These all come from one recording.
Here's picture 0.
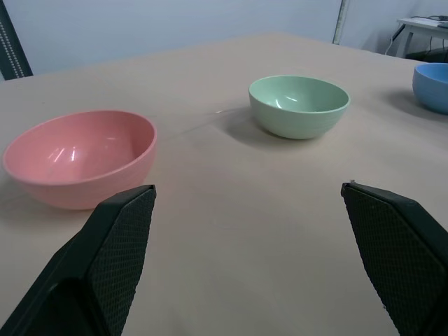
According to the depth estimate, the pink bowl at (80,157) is thirty centimetres from the camera.
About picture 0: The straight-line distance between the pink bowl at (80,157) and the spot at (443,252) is thirty-two centimetres.
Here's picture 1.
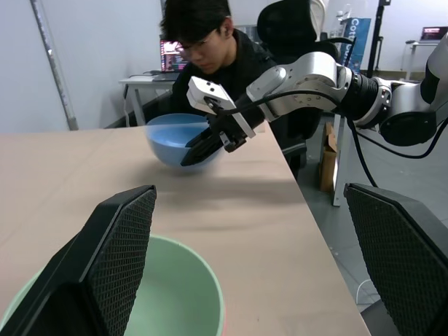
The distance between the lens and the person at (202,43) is eighty-one centimetres.
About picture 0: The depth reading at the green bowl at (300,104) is forty-two centimetres.
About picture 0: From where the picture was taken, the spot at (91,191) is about twenty-two centimetres away.
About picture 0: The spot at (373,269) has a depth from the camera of nine centimetres.
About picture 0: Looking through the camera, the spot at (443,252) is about six centimetres away.
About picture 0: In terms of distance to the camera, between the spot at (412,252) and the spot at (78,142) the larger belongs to the spot at (78,142).
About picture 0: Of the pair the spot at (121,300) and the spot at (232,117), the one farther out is the spot at (232,117).
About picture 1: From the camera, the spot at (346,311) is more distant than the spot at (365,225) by seventeen centimetres.
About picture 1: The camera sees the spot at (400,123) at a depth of thirty-six centimetres.
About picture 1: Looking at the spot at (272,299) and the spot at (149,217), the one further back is the spot at (272,299).
